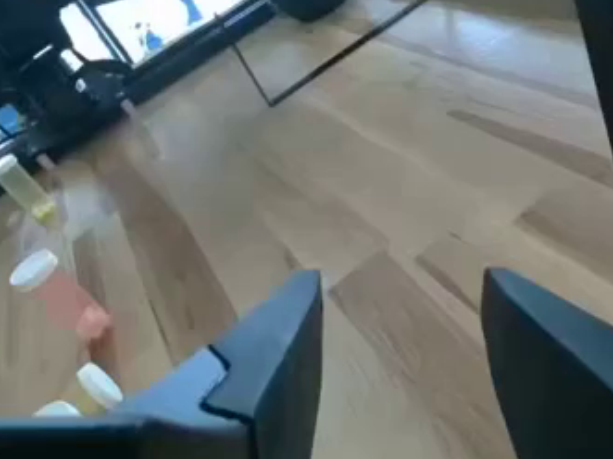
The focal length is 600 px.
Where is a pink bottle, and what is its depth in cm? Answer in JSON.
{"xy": [39, 278], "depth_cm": 33.4}
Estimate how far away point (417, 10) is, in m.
0.536
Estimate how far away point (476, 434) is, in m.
0.218
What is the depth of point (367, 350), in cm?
26.7
